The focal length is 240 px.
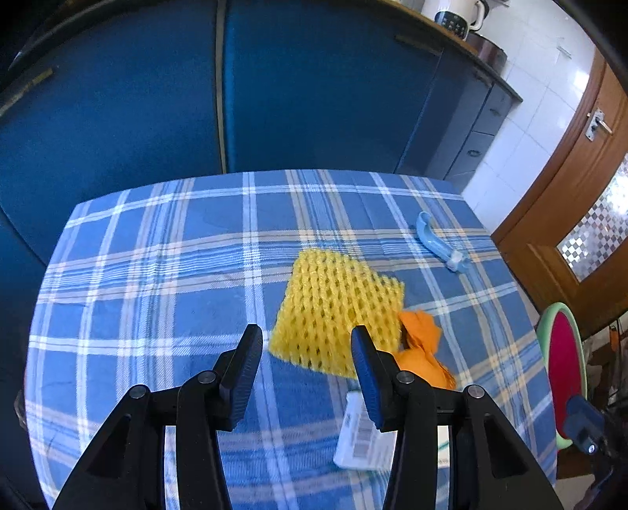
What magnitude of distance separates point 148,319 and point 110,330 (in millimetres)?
39

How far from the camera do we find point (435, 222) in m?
0.252

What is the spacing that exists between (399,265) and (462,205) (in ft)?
0.598

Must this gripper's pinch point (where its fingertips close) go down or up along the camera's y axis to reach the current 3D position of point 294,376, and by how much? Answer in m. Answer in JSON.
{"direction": "down", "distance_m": 0.035}

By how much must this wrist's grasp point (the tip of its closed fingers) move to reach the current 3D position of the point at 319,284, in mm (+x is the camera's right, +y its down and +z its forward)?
(7, -24, 26)

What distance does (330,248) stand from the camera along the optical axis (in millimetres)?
204

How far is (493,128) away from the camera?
71.6 centimetres

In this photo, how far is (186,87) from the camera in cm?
20.8

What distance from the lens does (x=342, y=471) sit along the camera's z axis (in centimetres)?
11.2

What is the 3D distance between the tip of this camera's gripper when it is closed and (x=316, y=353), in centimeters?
1.8

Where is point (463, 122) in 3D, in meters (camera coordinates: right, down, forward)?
(0.513, -0.484, 0.571)

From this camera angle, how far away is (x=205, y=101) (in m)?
0.241

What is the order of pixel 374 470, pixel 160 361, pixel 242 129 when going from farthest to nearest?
pixel 242 129 → pixel 160 361 → pixel 374 470

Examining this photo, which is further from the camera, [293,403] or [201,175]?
[201,175]

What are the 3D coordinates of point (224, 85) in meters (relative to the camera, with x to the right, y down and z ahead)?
(-0.110, -0.239, 0.236)

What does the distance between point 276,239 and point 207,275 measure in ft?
0.209

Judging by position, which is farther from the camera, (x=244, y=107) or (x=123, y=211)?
(x=244, y=107)

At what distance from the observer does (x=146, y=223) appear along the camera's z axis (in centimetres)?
19.4

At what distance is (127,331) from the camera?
0.461 ft

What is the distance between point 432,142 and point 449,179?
368 mm

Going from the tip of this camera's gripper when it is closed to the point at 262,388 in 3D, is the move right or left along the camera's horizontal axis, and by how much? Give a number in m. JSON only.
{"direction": "left", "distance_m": 0.029}

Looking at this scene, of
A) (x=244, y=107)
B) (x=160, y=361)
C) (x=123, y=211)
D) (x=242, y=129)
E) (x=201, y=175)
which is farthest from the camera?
(x=201, y=175)

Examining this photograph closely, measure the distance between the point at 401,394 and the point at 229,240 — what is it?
171mm

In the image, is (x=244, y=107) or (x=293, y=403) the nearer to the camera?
(x=293, y=403)

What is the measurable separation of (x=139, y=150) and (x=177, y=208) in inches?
5.60

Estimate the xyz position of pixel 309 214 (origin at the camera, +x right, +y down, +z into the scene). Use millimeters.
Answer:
(1, -51, 225)

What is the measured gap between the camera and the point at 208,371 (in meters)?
0.082
